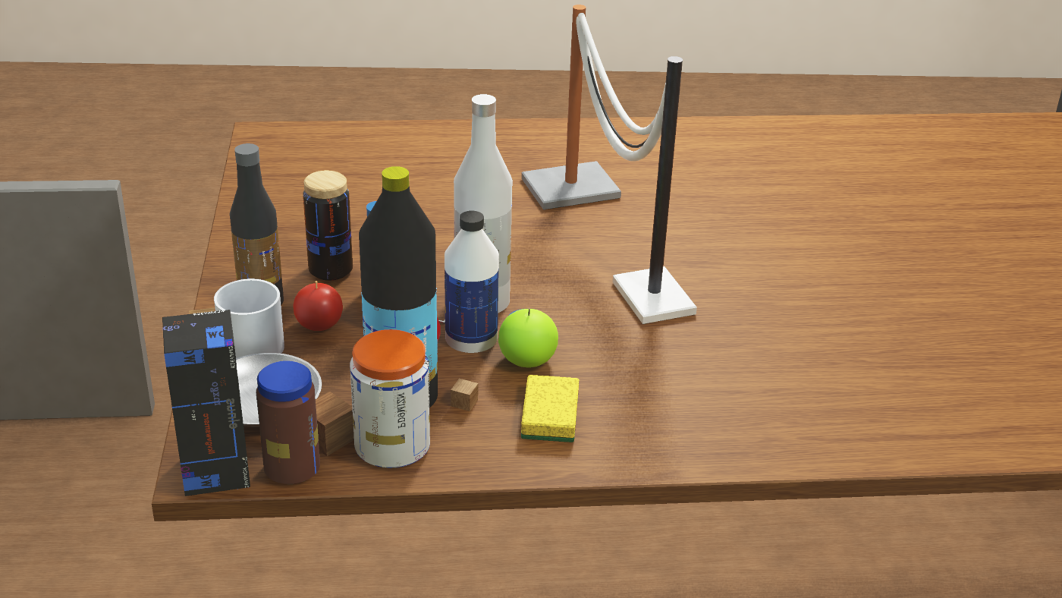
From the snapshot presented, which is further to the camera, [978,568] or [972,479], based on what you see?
[978,568]

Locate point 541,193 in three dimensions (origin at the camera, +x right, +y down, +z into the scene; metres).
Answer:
(0.017, -0.161, 2.122)

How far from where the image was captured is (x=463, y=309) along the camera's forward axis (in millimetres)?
1760

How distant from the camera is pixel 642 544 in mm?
2786

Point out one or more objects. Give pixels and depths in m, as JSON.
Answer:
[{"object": "bottle", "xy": [471, 287], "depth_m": 1.741}]

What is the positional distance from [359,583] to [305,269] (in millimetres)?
933

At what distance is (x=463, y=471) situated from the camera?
1.601 meters

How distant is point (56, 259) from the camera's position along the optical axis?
2.844 meters

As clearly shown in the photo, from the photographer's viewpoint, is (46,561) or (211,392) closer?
(211,392)

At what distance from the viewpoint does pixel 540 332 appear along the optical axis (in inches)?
68.22

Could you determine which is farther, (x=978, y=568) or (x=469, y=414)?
(x=978, y=568)

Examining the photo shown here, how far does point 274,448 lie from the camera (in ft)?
5.053

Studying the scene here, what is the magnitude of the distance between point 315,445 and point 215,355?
0.172 meters

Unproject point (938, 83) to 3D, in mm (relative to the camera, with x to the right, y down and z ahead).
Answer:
(1379, -730, 4686)

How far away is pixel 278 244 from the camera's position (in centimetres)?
183.1

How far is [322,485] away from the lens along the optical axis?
1575 mm

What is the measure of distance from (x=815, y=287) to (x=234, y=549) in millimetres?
1367

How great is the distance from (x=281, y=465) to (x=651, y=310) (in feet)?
1.857
